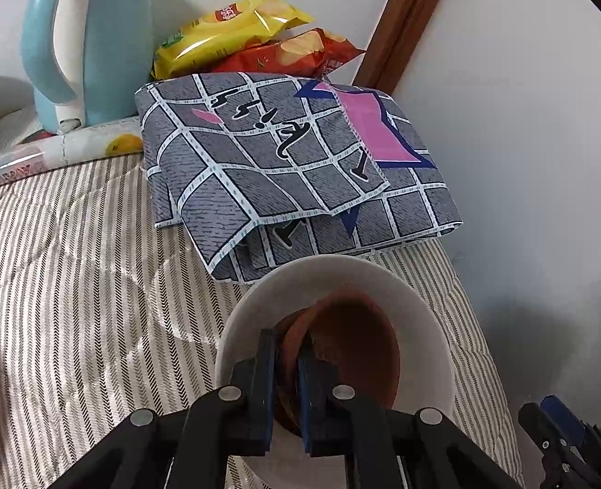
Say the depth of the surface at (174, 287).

Estimated at 7 in.

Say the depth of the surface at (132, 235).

Estimated at 7 in.

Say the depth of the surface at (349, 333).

Estimated at 5 in.

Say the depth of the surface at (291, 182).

Estimated at 8 in.

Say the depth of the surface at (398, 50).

Estimated at 15 in.

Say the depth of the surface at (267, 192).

Estimated at 6 in.

